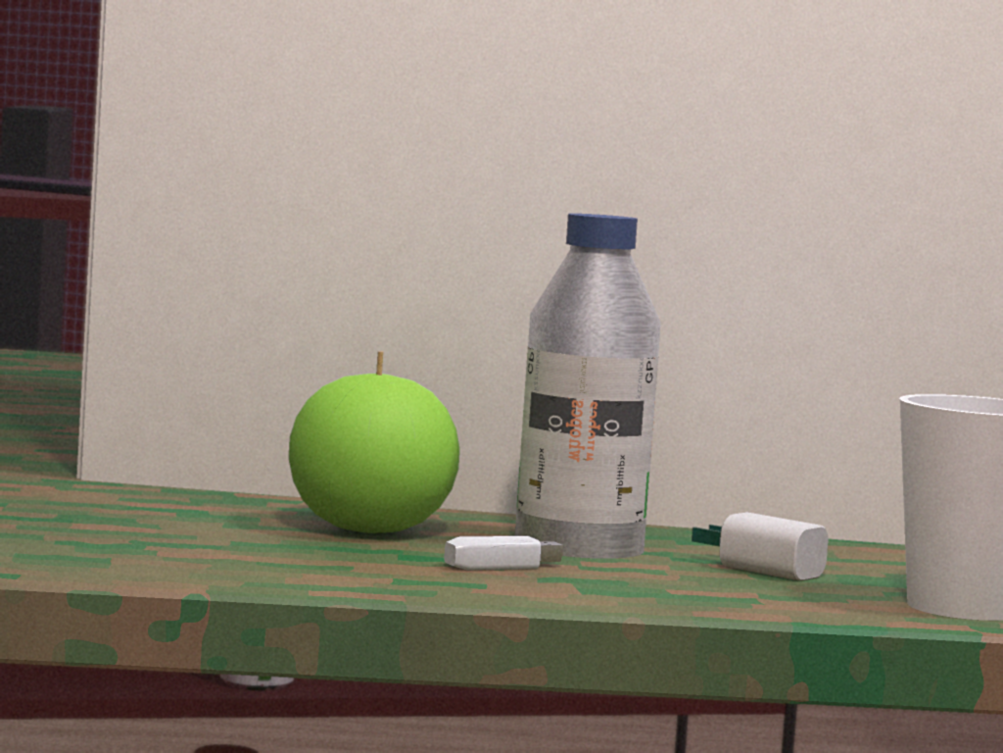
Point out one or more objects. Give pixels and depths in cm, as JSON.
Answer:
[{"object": "plug", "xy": [501, 553], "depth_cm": 108.0}]

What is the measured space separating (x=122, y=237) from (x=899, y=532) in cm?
38.4

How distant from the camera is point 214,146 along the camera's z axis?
4.022 feet

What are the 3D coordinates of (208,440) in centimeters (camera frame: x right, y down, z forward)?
(-13.7, 3.0, 124.0)

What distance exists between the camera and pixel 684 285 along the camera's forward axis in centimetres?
121.6

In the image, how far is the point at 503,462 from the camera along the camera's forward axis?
1230mm

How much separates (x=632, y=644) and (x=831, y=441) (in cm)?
25.1

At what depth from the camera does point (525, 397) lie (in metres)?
1.14

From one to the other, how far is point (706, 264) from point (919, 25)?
0.14m

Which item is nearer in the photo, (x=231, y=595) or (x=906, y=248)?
(x=231, y=595)

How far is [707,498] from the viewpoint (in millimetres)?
1225

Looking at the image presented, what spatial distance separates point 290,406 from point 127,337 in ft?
0.27

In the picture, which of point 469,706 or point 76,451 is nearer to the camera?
point 76,451

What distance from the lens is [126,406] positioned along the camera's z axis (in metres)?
1.24

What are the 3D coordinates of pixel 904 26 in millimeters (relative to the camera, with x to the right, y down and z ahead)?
(182, -158, 1198)

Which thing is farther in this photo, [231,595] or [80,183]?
[80,183]

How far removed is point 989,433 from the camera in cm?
102.8

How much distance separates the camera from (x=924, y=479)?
41.13 inches
